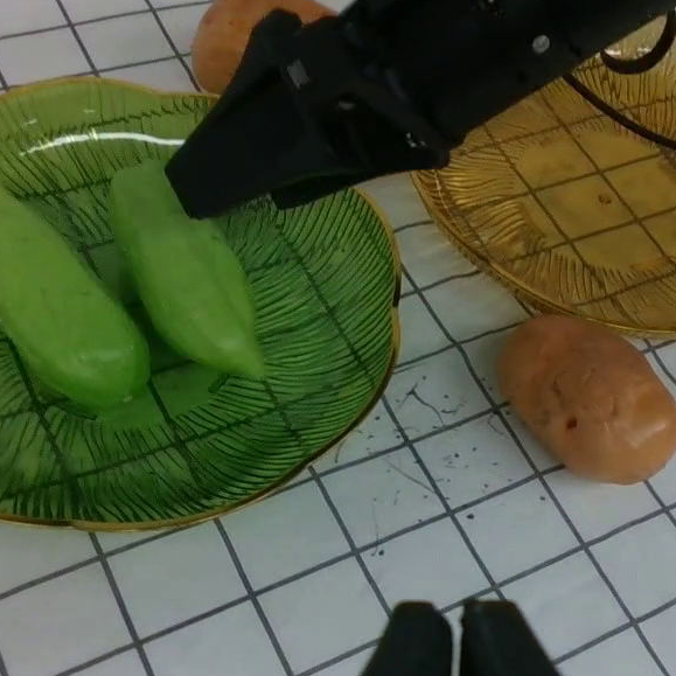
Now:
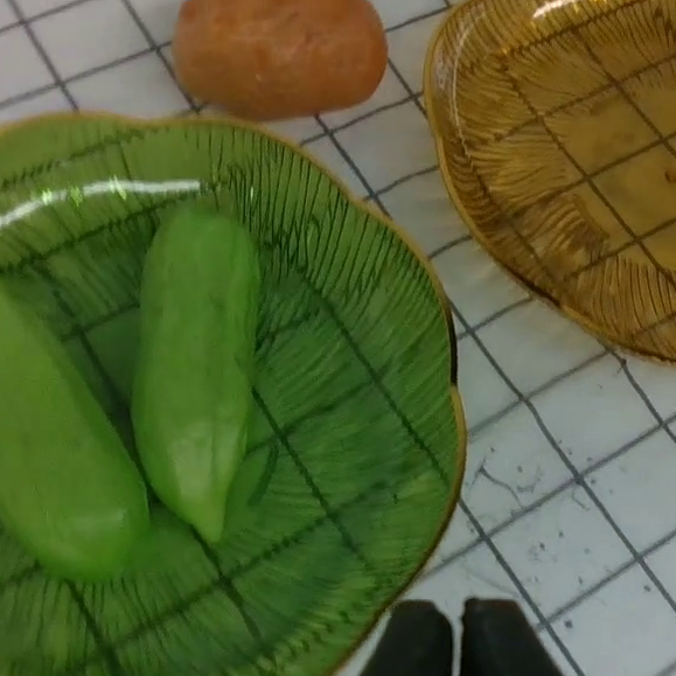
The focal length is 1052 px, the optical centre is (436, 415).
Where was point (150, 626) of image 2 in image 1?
[109, 466]
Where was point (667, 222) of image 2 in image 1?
[596, 231]
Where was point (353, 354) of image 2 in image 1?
[314, 293]
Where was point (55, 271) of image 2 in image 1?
[71, 202]
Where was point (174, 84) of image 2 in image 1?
[190, 81]
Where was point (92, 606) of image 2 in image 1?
[63, 446]
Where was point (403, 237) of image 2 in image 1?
[365, 194]
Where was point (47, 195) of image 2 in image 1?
[72, 136]
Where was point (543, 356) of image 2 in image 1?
[478, 316]
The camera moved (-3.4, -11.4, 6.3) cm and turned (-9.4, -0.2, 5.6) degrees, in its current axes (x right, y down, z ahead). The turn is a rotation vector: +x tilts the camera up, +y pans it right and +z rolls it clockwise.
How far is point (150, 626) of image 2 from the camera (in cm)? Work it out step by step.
In image 1: (109, 466)
Lens distortion: small
Without the rotation = (109, 466) rotated by (9.4, 0.2, -5.6) degrees = (110, 325)
Parallax in y = 325 - 626 = -301 px
Pixels from centre = 325 - 415 = -90 px
Depth = (focal length * move down - pixels from centre * move ahead) / parallax = (1052 * (-11.4) - (-90) * 6.3) / (-301) = (-11992.8 - (-567)) / (-301) = -11425.8 / (-301) = 38.0 cm
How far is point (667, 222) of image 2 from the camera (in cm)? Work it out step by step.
In image 1: (596, 231)
Lens distortion: small
Without the rotation = (596, 231) rotated by (9.4, 0.2, -5.6) degrees = (579, 30)
Parallax in y = 30 - 222 = -192 px
Pixels from centre = 30 - 415 = -385 px
Depth = (focal length * move down - pixels from centre * move ahead) / parallax = (1052 * (-11.4) - (-385) * 6.3) / (-192) = (-11992.8 - (-2425.5)) / (-192) = -9567.3 / (-192) = 49.8 cm
